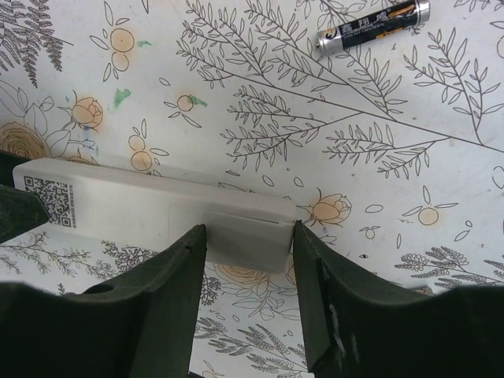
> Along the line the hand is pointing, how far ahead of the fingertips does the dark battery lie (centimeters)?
4.6 centimetres.
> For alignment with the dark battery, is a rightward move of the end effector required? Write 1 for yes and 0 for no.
1
